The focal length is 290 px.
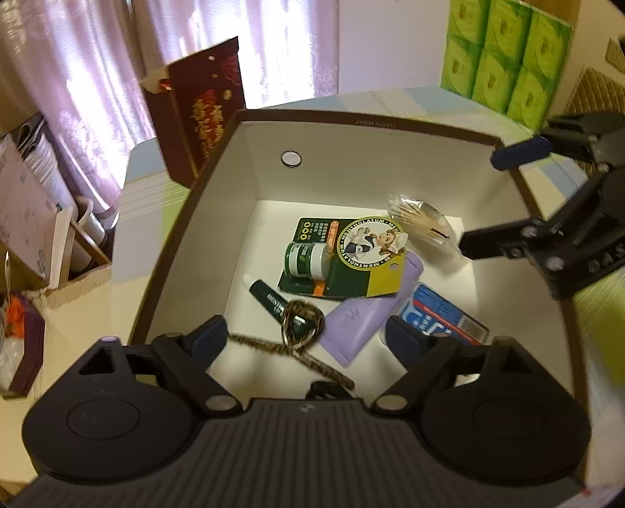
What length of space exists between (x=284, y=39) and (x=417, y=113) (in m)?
0.94

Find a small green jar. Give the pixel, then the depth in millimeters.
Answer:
(307, 261), 240 millimeters

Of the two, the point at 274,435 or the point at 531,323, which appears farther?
the point at 531,323

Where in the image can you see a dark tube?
(274, 303)

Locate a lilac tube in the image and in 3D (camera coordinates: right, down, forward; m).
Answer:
[371,313], at (0.053, 0.052, 0.231)

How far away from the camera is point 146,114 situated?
3.350 feet

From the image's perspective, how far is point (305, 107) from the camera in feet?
1.51

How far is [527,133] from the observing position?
0.43 metres

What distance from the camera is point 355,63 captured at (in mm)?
1046

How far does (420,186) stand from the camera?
27.6cm

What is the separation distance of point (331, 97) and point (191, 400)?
1.740 feet

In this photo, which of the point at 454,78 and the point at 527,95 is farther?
the point at 454,78

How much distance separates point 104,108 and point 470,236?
1360 millimetres

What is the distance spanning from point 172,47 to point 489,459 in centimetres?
131.8

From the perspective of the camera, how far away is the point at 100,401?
0.05 metres

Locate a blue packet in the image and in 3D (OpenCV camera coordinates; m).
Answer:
[441, 313], at (0.108, 0.051, 0.212)

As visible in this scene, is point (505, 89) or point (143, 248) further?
point (505, 89)

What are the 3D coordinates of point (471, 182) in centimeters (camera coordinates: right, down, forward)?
(16.6, -6.7, 25.6)

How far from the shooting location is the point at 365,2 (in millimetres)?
761

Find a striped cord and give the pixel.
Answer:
(297, 332)

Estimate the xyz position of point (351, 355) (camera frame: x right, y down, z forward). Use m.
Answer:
(0.036, 0.085, 0.221)

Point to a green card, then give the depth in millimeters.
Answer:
(348, 258), 256 millimeters

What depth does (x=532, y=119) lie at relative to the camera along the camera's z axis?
1.394 ft
